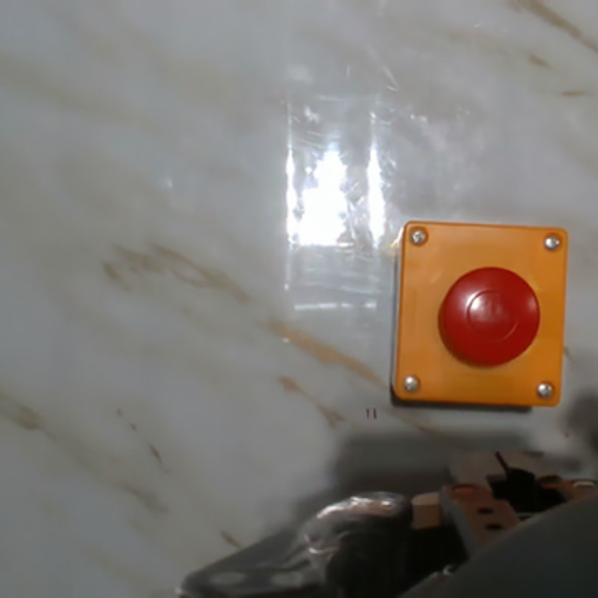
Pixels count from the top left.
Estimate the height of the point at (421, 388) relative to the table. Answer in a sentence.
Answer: Its height is 6.2 centimetres.
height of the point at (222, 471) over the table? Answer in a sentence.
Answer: It's 0.0 centimetres up.
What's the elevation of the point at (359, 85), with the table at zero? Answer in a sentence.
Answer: Its height is 0.0 centimetres.
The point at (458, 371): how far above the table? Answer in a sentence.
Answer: It's 6.4 centimetres up.
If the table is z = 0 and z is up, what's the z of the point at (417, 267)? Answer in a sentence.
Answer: Its height is 6.3 centimetres.
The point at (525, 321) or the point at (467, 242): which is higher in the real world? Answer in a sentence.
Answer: The point at (525, 321) is higher.
